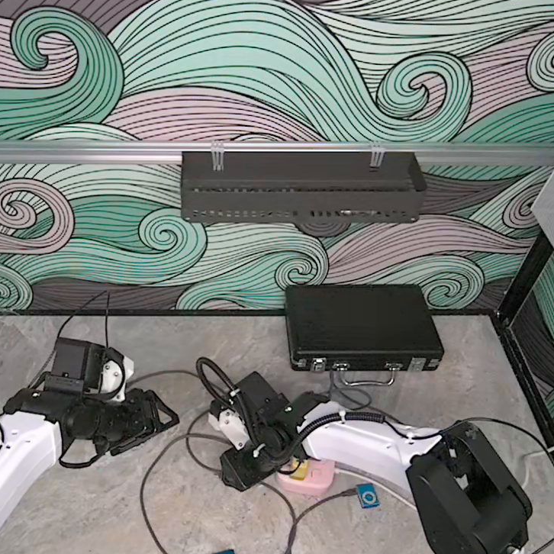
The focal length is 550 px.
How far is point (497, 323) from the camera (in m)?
1.251
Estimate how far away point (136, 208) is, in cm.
109.2
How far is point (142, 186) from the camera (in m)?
1.051
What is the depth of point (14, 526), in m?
0.921
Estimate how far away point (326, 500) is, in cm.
94.8
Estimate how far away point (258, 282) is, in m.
1.225
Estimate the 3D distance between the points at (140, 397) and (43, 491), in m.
0.328
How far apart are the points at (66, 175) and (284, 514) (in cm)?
72.5
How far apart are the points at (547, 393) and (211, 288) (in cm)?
73.0
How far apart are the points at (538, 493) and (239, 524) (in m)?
0.521
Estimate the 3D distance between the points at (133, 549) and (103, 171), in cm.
67.2
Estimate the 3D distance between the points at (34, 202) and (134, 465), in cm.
53.9
